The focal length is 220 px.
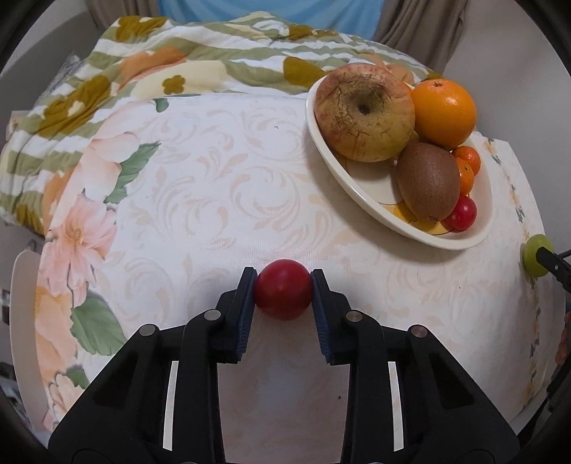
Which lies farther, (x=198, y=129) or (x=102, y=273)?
(x=198, y=129)

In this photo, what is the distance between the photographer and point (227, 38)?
1.790 feet

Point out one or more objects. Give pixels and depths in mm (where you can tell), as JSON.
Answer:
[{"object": "cream bowl", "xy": [478, 234]}, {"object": "small red tomato", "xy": [283, 289], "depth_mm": 100}]

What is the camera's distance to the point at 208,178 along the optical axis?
0.501 feet

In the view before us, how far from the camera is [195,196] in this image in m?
0.146

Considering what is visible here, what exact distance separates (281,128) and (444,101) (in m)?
0.135

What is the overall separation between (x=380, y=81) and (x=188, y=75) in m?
0.551

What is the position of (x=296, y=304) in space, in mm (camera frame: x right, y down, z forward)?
(6, 42, 101)

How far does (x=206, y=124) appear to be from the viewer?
0.178 metres

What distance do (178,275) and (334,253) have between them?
100 mm

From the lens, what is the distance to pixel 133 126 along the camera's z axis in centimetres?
17.5

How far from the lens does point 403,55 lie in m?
0.773

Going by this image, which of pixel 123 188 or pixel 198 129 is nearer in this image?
pixel 123 188

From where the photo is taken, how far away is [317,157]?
0.556 feet

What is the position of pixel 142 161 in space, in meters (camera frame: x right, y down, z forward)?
(-0.122, -0.048, 0.156)

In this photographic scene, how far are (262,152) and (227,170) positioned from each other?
3.1cm

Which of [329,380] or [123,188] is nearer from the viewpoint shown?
[329,380]

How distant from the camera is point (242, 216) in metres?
0.143
